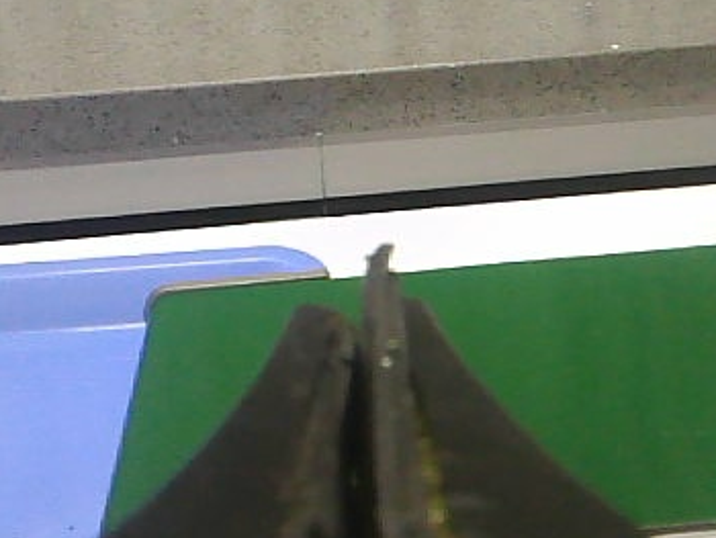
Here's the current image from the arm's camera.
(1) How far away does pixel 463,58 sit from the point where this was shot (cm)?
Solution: 57.9 cm.
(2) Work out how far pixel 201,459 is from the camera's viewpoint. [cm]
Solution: 8.4 cm.
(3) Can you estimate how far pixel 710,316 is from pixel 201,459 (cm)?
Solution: 34.4 cm.
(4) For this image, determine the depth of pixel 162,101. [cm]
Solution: 56.8 cm.
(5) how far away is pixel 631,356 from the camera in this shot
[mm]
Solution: 379 mm.
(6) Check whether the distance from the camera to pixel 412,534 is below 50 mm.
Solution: No.
